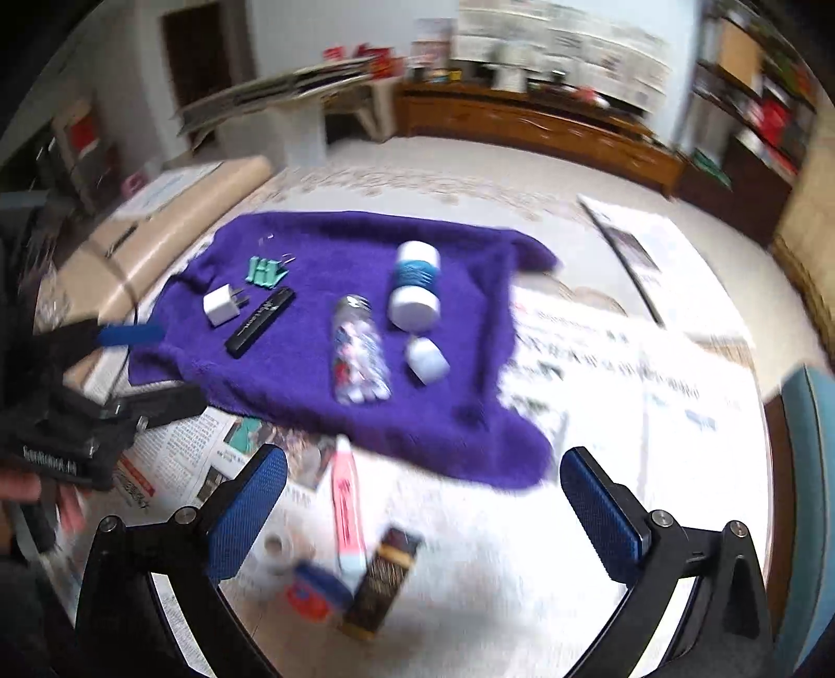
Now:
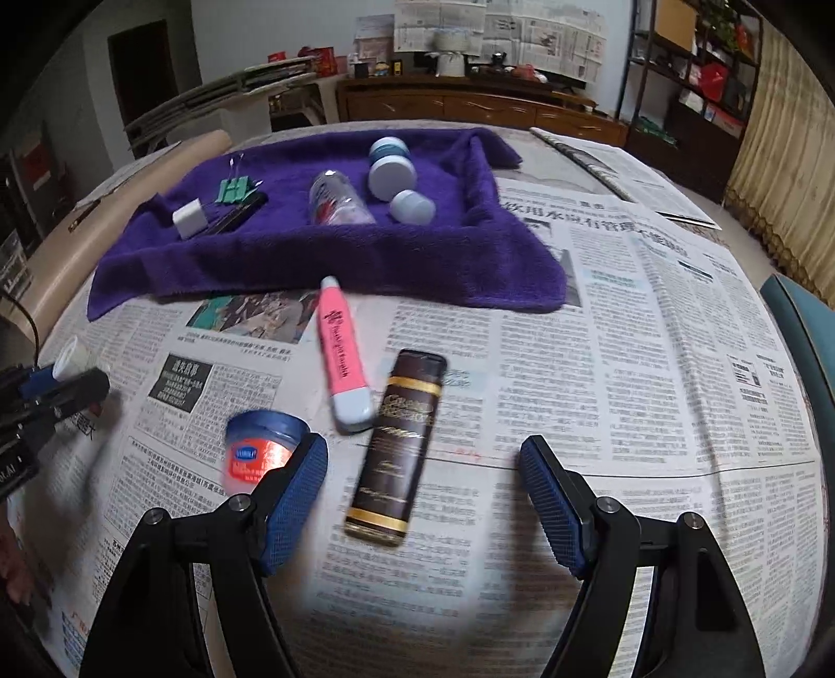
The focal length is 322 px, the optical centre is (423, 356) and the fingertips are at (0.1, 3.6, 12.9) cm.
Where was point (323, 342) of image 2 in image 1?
[334, 503]
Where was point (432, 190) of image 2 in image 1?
[455, 316]
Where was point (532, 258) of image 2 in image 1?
[520, 448]
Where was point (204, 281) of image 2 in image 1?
[236, 405]
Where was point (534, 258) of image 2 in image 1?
[522, 448]
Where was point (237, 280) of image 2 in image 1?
[264, 412]
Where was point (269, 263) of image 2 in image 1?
[293, 415]
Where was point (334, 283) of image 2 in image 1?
[346, 446]
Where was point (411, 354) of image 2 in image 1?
[397, 533]
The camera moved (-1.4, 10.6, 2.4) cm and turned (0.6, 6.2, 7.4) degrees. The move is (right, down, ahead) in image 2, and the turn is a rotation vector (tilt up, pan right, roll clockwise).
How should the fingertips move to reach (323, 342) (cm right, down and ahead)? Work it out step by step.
In image 1: (334, 503)
Lens distortion: too large to triangulate
Depth by eye ≈ 14.2 cm
Right of the camera ≈ -4.6 cm
Down from the camera ≈ -0.6 cm
From the fingertips = (right, down, depth) - fingertips = (-4.6, -0.6, 14.2) - (0.1, 3.6, 12.9) = (-4.7, -4.2, 1.3) cm
Between the fingers? no
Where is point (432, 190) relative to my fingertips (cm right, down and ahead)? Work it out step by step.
In image 1: (455, 316)
Lens distortion: too large to triangulate
Depth by eye ≈ 24.0 cm
Right of the camera ≈ 0.7 cm
Down from the camera ≈ -13.6 cm
From the fingertips = (right, down, depth) - fingertips = (0.7, -13.6, 24.0) - (0.1, 3.6, 12.9) = (0.6, -17.2, 11.1) cm
Between the fingers? no
